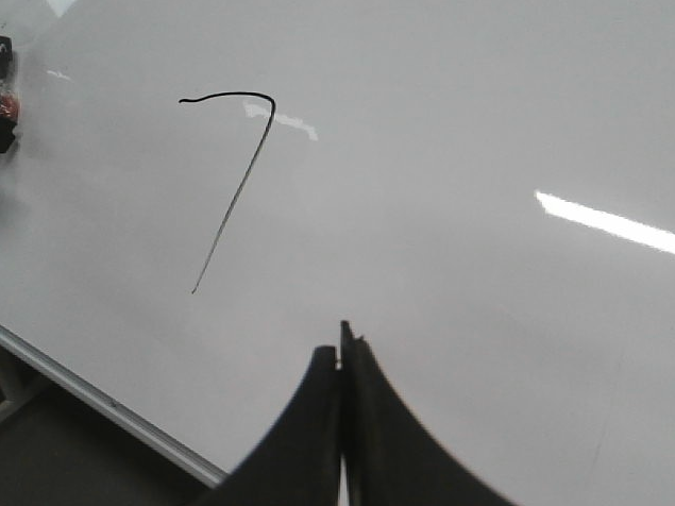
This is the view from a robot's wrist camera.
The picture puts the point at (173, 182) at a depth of 0.448 m.
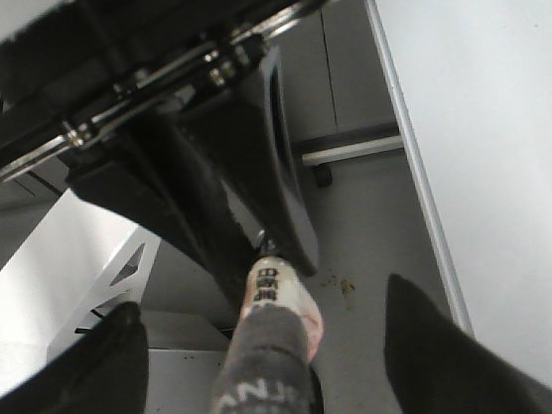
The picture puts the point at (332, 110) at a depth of 1.111 m.
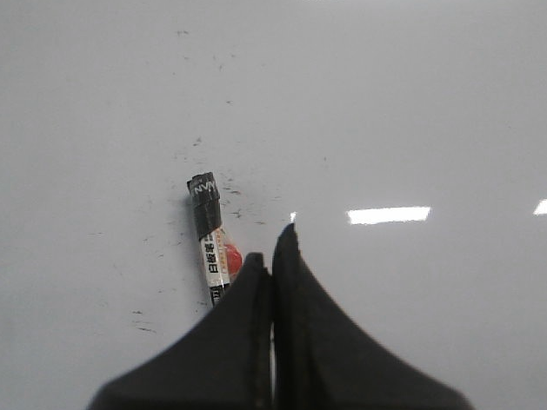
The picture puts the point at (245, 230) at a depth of 0.331 m.
